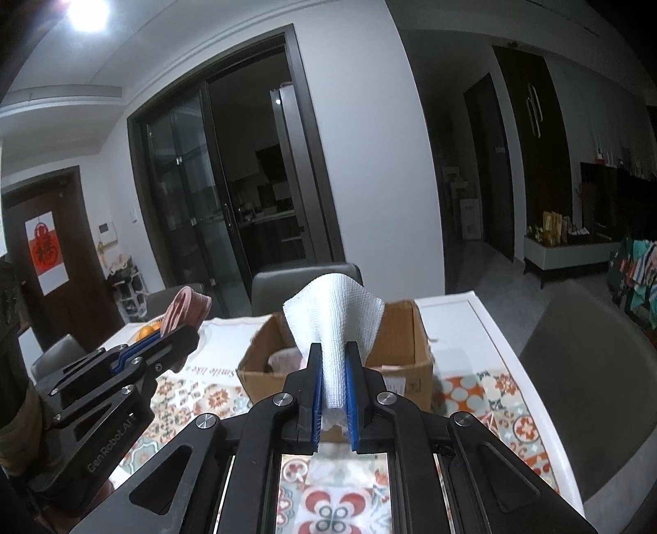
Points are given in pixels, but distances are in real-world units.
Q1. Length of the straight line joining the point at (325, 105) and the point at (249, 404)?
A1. ~139.8 centimetres

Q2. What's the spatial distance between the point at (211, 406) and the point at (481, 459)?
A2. ~50.7 centimetres

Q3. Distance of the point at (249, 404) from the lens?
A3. ~41.7 centimetres

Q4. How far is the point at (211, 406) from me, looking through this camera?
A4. ~42.1 centimetres

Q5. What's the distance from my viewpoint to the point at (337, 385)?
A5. ~10.6 centimetres

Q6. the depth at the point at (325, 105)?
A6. ~113.7 centimetres

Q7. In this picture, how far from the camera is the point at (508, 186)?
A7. ~206.1 centimetres

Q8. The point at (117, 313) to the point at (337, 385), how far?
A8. ~262.6 centimetres

